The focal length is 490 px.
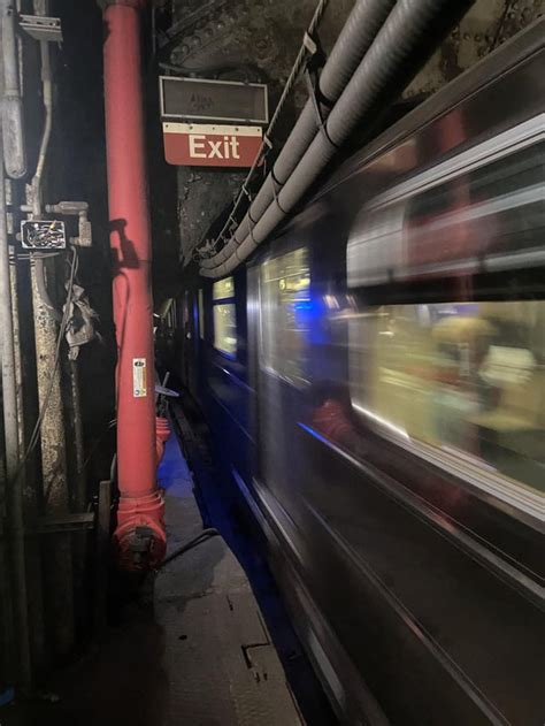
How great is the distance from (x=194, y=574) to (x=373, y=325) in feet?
7.19

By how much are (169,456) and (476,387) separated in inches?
211

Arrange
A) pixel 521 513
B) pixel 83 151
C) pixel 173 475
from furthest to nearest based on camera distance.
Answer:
pixel 173 475, pixel 83 151, pixel 521 513

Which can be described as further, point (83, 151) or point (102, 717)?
point (83, 151)

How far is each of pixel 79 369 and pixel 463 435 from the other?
2.13 m

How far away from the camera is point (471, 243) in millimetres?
1460

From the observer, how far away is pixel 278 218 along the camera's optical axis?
108 inches

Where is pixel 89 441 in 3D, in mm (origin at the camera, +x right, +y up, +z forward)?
(-1199, -511, 3174)

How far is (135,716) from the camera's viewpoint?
7.46 ft

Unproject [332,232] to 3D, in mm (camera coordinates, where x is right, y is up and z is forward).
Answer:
(312, 671, 2506)

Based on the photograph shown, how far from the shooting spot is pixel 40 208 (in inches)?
96.5

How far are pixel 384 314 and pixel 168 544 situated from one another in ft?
8.56

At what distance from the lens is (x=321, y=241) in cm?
267

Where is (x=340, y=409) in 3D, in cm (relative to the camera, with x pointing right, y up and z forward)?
(35, -23, 245)

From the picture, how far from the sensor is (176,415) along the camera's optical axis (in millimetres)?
10227

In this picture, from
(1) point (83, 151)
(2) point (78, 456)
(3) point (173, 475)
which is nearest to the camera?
(2) point (78, 456)

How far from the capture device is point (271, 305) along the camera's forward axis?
3947 millimetres

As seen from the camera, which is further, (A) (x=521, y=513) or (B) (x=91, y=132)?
(B) (x=91, y=132)

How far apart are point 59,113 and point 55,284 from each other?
1055 millimetres

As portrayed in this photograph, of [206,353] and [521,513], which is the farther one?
[206,353]

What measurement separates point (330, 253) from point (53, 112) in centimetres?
167

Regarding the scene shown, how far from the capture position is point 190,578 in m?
3.25

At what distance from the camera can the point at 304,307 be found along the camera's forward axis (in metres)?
3.03
